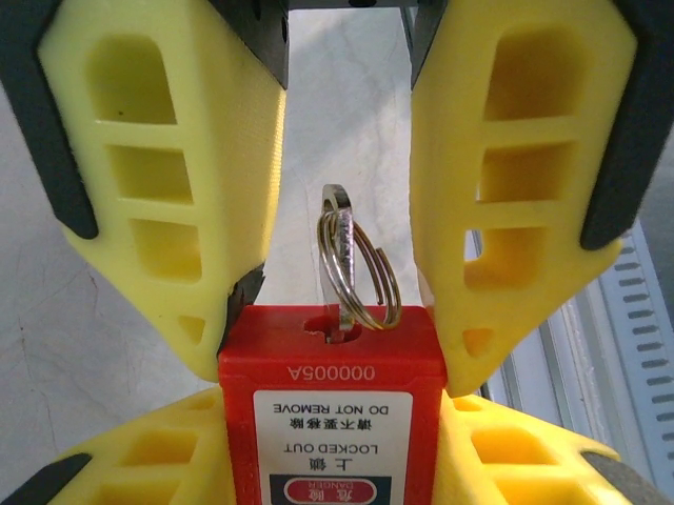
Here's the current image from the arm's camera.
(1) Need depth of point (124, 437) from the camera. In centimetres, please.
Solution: 6.8 cm.
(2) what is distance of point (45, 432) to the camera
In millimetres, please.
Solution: 244 mm.
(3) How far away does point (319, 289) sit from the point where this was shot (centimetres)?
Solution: 26.9 cm.
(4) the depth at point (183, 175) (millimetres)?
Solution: 61 mm.
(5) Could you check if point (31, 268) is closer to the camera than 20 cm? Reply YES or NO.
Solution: NO.
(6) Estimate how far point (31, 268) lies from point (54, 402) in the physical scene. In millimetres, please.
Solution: 86 mm.
